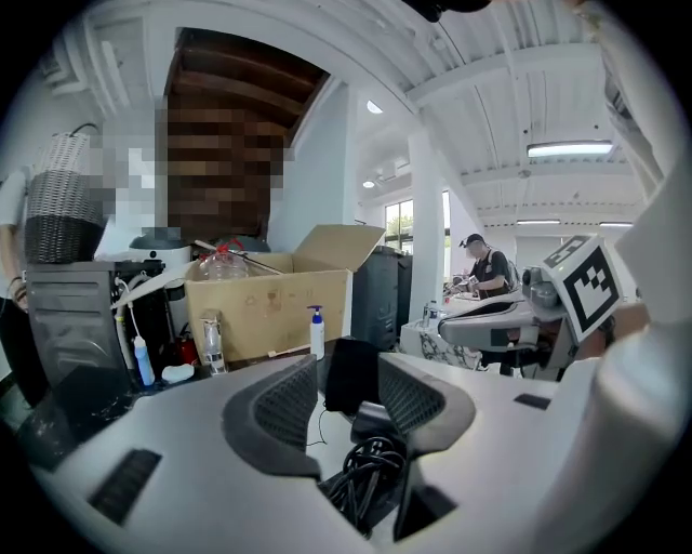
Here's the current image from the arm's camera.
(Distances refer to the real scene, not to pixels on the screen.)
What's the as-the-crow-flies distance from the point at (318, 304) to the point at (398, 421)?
0.489 m
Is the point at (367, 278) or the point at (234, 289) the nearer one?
The point at (234, 289)
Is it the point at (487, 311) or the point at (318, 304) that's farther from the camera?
The point at (318, 304)
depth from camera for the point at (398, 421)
0.082 m
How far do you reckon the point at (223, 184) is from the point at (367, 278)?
1.878 m
